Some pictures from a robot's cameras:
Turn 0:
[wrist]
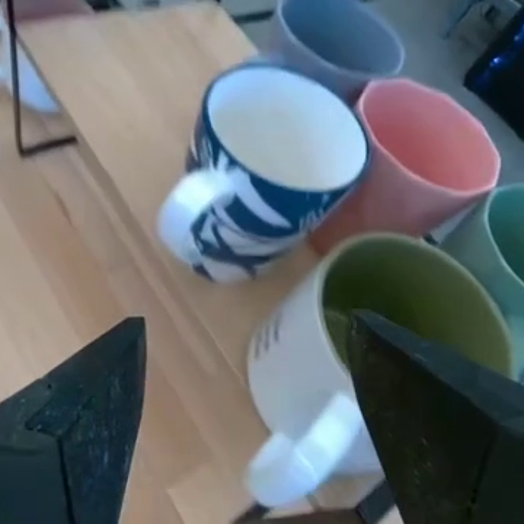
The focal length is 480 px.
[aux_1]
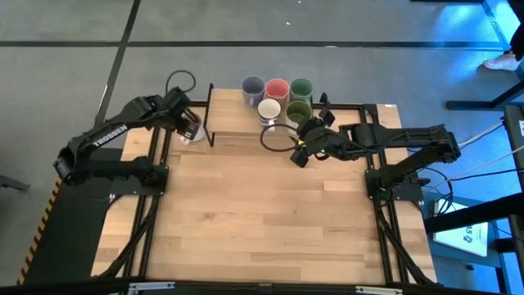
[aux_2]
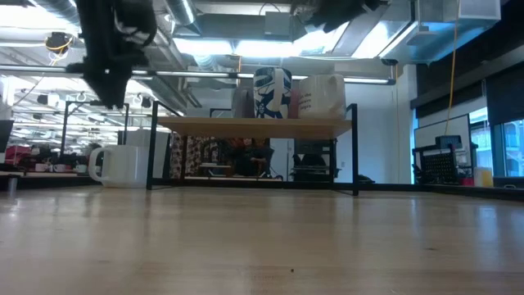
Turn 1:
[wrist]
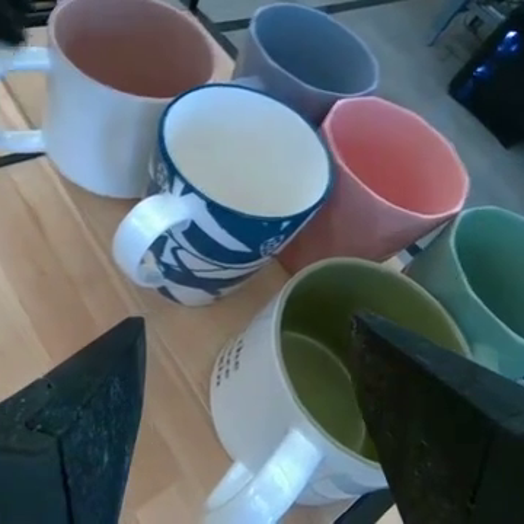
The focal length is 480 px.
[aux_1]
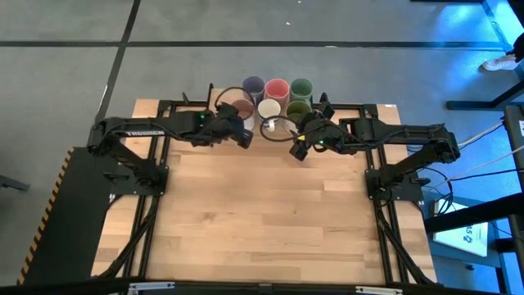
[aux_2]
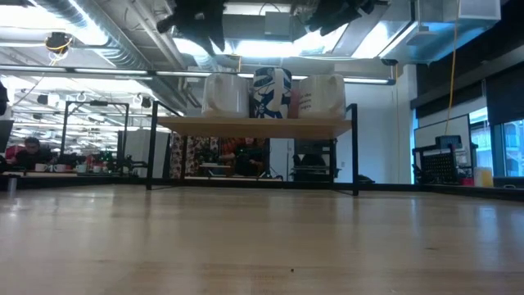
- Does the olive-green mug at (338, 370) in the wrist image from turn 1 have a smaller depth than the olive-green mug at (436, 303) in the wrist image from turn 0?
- No
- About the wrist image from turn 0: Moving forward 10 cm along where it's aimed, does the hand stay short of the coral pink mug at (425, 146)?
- Yes
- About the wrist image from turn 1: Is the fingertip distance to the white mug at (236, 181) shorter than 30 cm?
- Yes
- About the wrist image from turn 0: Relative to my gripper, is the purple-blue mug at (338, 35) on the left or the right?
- Right
